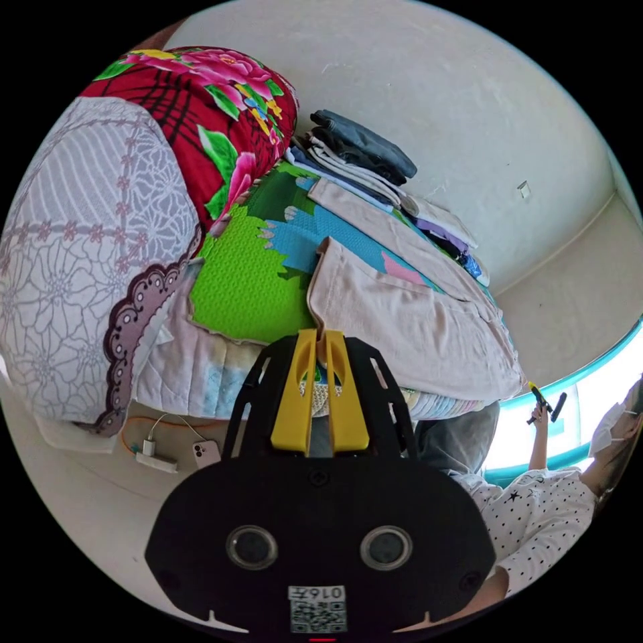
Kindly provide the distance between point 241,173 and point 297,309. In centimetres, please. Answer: 19.8 centimetres or so.
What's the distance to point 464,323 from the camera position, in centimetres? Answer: Somewhere near 53.3 centimetres.
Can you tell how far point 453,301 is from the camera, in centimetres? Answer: Maybe 55.4 centimetres.
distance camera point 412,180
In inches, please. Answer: Approximately 35.7 inches.
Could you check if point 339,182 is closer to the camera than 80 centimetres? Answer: yes
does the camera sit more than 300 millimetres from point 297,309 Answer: no
